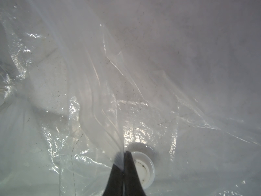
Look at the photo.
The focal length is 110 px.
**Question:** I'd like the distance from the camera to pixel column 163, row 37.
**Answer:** 15.5 centimetres

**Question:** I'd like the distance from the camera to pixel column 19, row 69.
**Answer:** 18.9 centimetres

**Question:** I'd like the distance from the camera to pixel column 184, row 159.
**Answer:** 18.1 centimetres

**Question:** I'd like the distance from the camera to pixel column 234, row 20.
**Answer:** 14.5 centimetres

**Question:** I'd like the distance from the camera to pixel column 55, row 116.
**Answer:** 19.6 centimetres

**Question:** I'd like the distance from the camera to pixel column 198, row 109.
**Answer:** 16.6 centimetres

